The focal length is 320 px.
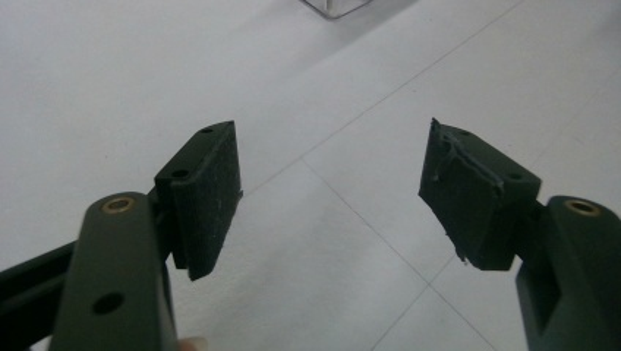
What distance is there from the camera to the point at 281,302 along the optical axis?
140 mm

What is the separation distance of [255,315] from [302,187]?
6.6 cm

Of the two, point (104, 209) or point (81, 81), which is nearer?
point (104, 209)

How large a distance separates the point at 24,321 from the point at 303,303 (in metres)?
0.10

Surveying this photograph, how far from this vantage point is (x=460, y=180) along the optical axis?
8.9 centimetres

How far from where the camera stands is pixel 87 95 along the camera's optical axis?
0.19 meters

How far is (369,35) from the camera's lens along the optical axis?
0.24m

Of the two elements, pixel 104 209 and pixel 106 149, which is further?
pixel 106 149

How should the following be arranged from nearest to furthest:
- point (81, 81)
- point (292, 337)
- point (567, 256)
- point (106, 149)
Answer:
point (567, 256) < point (292, 337) < point (106, 149) < point (81, 81)

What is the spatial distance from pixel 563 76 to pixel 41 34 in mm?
371

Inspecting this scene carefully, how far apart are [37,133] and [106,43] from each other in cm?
8.2

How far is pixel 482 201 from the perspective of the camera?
0.266ft

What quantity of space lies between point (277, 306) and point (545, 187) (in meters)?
0.16

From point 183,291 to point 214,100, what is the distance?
115 millimetres

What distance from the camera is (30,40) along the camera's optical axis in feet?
0.71

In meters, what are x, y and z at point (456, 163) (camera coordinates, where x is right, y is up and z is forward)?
(0.042, 0.003, 0.090)

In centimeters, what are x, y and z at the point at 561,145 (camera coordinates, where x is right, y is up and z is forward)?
(15.6, 1.8, 19.3)

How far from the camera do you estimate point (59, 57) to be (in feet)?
0.69

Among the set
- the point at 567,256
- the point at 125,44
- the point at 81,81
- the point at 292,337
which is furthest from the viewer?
the point at 125,44

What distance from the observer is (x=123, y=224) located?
6.9cm

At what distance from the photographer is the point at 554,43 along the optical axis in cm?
24.5

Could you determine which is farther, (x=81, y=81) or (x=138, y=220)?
(x=81, y=81)

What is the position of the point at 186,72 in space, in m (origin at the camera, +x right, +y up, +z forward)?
(-0.081, 0.068, 0.210)
